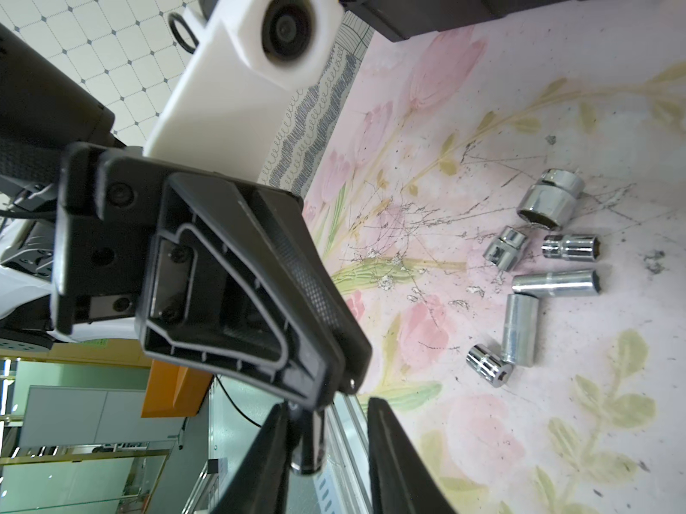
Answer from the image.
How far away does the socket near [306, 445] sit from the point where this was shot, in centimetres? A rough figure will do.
Roughly 8 cm from the viewpoint.

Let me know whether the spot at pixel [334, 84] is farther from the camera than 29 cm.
yep

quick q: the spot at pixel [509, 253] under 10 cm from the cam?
nope

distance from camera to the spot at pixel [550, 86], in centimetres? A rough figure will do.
25 cm or so.

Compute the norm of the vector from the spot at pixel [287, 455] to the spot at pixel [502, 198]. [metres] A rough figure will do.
About 0.26 m.

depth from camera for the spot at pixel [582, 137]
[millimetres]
That's 225 mm.

